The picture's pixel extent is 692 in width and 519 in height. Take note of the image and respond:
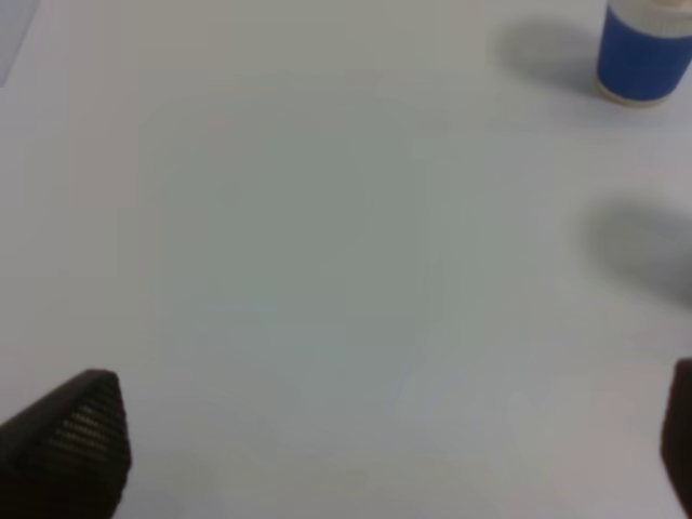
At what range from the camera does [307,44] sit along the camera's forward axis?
0.501m

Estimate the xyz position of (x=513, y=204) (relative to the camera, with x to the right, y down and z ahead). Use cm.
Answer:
(10.3, -3.1, 40.2)

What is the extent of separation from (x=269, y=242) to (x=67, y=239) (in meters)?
0.128

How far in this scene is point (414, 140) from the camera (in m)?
0.439

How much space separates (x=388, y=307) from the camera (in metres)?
0.367

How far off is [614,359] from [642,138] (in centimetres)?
16.2

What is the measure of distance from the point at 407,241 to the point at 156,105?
218mm

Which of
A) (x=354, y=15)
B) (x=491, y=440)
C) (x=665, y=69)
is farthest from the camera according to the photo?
(x=354, y=15)

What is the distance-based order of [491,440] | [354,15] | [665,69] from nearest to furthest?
[491,440]
[665,69]
[354,15]

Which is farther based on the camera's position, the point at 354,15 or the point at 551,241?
the point at 354,15

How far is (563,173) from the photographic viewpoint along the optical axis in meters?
0.413

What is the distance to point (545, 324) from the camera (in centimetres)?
35.3

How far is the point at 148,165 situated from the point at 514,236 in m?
0.244

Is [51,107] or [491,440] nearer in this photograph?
[491,440]

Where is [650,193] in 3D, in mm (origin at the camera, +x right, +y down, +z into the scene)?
(184, -38, 400)

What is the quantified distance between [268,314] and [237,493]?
0.099 metres

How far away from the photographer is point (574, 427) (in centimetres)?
31.9

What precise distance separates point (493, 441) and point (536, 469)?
0.023 meters

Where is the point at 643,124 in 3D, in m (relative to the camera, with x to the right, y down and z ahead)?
(0.193, -0.084, 0.429)

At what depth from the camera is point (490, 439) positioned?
31.8 cm

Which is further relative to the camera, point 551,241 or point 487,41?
point 487,41

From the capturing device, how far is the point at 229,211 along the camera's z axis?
417mm

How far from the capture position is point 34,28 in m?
0.542
